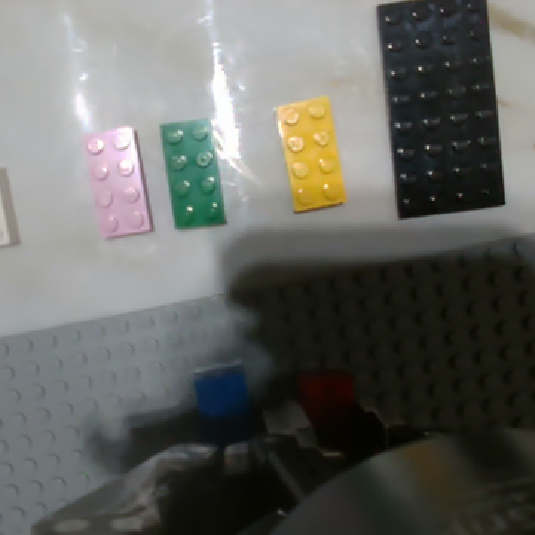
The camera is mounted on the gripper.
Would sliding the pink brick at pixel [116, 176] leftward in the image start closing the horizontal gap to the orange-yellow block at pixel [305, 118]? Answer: no
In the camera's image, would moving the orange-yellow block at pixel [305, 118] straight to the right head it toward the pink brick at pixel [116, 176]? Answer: no
